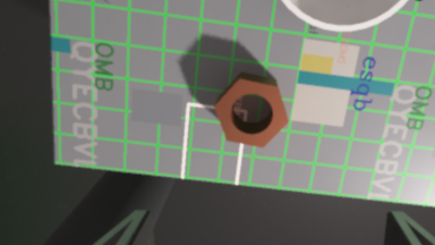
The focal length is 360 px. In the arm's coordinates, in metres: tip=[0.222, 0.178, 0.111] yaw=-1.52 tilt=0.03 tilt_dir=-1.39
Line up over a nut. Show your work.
Nut: pixel (246, 128)
Spot straight below the gripper: (263, 109)
Gap right in the image ≈ -0.010 m
Gap up in the image ≈ -0.008 m
Image right, in the arm's axes = (cos(yaw), sin(yaw)) = (cos(-1.52), sin(-1.52)) = (0.051, -0.999)
Image up, in the arm's axes = (-sin(yaw), cos(yaw)) = (0.999, 0.051)
Move = gap right × image right + gap up × image up = -0.010 × (0.051, -0.999) + (-0.008) × (0.999, 0.051) = (-0.009, 0.010) m
Target = tip + move = (0.222, 0.178) + (-0.009, 0.010) = (0.213, 0.188) m
Length of the move = √((-0.009)² + 0.010²) = 0.013 m
Already lined up (within 0.02 m)? 0.013 < 0.02, so yes
